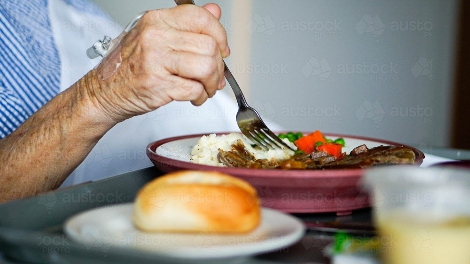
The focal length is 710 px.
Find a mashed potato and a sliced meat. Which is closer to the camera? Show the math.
Mashed potato: at (224, 144), depth: about 71.2 cm
Sliced meat: at (320, 158), depth: about 64.0 cm
Depths: 64.0 < 71.2
Answer: sliced meat
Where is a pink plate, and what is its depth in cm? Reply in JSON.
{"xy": [284, 181], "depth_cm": 53.8}
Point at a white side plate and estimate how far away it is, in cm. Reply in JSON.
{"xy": [180, 245], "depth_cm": 45.0}
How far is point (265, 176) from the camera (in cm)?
53.6
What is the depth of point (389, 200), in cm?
45.2
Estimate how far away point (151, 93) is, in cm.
68.6
